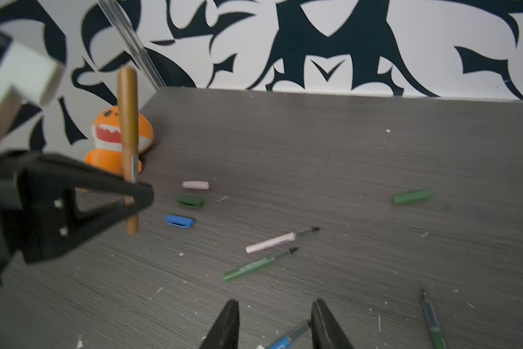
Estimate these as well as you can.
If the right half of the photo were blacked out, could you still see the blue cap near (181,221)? Yes.
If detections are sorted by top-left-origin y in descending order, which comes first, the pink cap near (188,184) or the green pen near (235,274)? The green pen.
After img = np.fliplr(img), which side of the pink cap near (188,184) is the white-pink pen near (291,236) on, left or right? Left.
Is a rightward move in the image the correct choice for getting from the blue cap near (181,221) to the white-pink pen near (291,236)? Yes.
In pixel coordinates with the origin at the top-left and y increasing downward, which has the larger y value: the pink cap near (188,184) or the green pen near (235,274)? The green pen.
